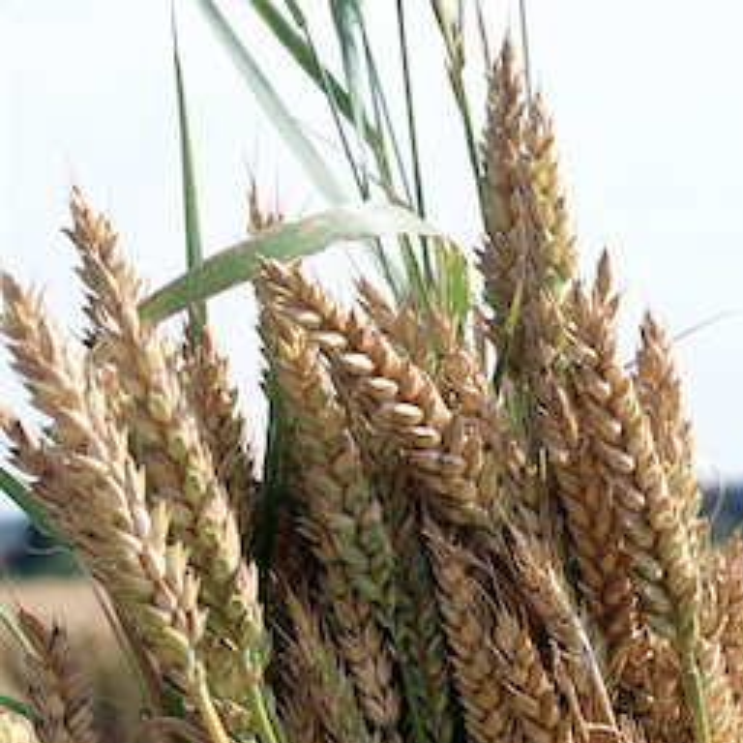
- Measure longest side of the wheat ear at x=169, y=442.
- about 9.9 centimeters
